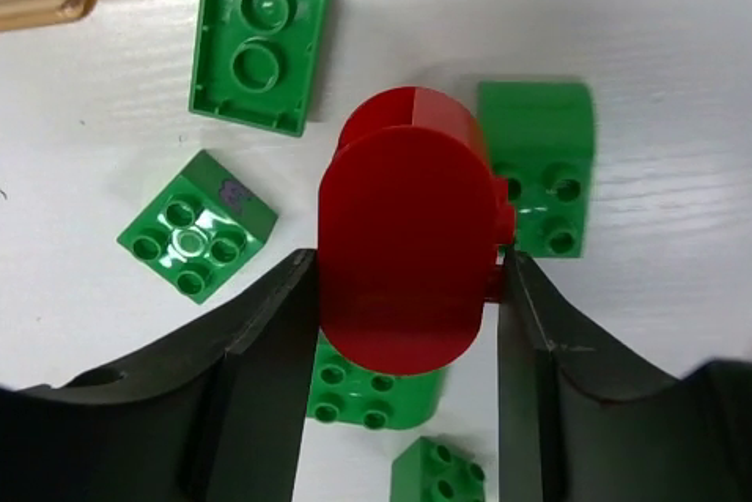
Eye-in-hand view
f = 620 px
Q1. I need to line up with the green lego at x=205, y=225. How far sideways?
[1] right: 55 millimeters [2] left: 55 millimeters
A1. [2]

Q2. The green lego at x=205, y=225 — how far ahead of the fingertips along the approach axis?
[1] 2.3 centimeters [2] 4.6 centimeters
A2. [1]

